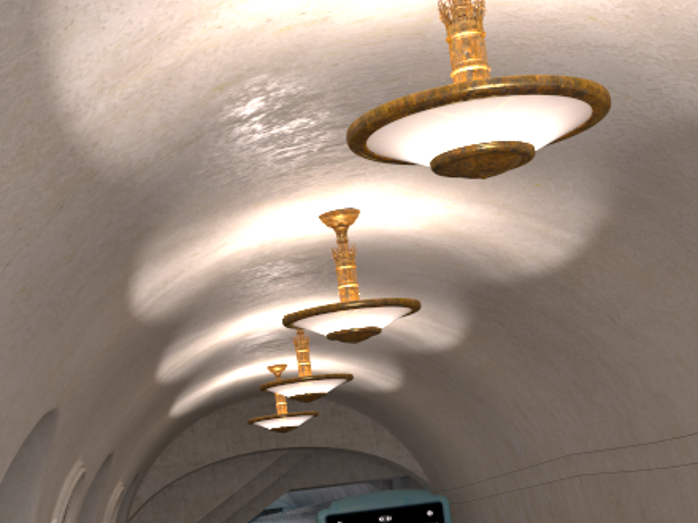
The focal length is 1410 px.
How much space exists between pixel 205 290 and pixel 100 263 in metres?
3.52

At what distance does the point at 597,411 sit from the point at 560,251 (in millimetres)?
3274

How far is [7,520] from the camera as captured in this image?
442 inches

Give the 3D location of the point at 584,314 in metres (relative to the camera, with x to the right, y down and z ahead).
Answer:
(1.92, 0.44, 11.45)

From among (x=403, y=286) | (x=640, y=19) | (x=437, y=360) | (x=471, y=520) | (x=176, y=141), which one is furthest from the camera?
(x=471, y=520)

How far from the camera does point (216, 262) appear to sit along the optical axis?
416 inches

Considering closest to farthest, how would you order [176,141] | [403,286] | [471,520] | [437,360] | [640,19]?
[640,19] < [176,141] < [403,286] < [437,360] < [471,520]

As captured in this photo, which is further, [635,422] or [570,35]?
[635,422]

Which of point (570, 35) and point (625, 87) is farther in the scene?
point (625, 87)

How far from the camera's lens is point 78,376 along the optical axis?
1022 centimetres

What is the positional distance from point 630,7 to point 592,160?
2.21m

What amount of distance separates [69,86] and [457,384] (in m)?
12.4

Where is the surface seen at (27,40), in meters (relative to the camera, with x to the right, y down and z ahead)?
(-1.02, -0.70, 4.51)

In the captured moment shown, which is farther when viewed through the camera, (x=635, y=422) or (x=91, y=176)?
(x=635, y=422)

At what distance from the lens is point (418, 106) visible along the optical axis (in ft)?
16.3

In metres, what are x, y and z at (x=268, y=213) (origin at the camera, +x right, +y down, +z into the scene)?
(-0.55, -0.33, 9.65)

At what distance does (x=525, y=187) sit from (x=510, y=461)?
9017 mm

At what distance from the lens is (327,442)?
24262 millimetres

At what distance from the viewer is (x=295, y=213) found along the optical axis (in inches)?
390

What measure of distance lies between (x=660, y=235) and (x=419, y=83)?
2.42 m

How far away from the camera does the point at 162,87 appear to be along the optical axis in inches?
235

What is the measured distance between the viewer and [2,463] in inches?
349

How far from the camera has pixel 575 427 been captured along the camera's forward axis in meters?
14.2
